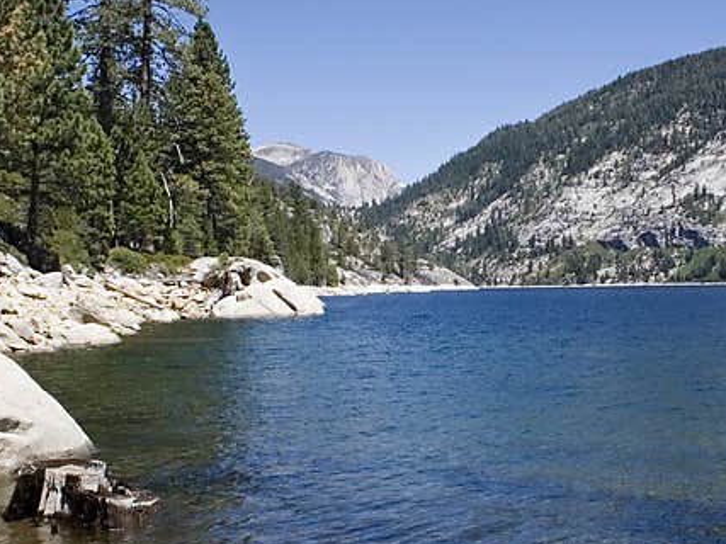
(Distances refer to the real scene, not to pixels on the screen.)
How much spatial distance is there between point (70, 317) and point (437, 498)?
33.3m

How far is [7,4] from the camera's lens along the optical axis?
170 feet

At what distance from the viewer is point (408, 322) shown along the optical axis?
79426 mm

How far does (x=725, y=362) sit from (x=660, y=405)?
14.8 metres

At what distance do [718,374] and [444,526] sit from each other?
2502cm

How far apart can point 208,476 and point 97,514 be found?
3.78 meters

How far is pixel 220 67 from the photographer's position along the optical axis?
8131cm

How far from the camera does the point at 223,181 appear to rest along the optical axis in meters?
79.6

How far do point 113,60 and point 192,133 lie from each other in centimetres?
1093

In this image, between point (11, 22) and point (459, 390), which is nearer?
point (459, 390)

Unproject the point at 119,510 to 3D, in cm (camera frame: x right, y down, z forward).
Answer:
(-363, 358, 1438)

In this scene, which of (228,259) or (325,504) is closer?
(325,504)

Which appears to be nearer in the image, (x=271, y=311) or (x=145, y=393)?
(x=145, y=393)

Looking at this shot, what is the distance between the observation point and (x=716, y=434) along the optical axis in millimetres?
22745

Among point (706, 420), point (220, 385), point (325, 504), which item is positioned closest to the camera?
point (325, 504)

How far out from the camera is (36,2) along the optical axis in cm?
5610

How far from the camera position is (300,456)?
20019mm

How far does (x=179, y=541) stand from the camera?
13.5 m

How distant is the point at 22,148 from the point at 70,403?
2724 cm

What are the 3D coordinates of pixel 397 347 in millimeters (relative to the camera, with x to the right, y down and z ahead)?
(1841, 4061, 50788)

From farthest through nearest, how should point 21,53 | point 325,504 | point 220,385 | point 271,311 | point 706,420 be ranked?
point 271,311 > point 21,53 > point 220,385 > point 706,420 > point 325,504

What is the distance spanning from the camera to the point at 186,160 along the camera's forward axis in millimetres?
78986

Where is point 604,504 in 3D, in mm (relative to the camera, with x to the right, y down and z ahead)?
(4101, 3944, 15892)
